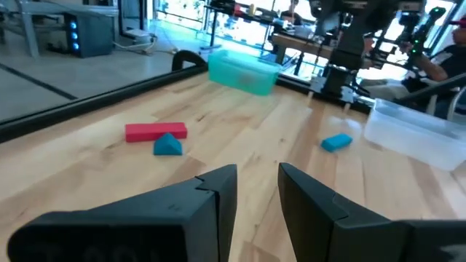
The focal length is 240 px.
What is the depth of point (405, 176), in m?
0.415
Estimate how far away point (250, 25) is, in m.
4.370
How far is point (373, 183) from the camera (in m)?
0.379
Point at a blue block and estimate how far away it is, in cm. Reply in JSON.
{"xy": [167, 145], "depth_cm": 33.6}
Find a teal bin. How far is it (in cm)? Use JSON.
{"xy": [248, 73], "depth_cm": 60.1}
